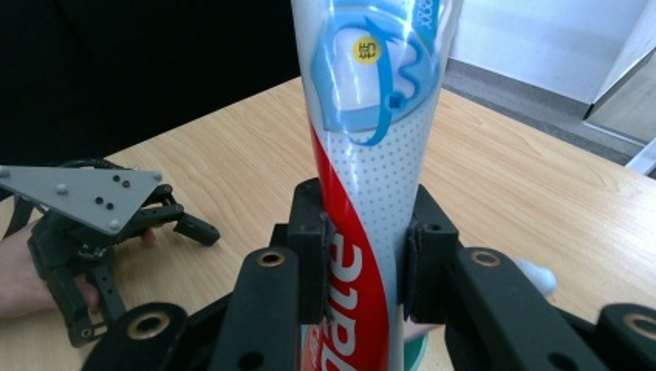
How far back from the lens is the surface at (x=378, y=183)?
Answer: Roughly 0.068 m
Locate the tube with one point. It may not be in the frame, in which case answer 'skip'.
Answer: (x=369, y=163)
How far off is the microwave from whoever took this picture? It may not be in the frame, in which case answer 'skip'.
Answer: skip
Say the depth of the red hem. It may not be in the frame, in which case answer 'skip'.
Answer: skip
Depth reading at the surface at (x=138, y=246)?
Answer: Roughly 0.345 m
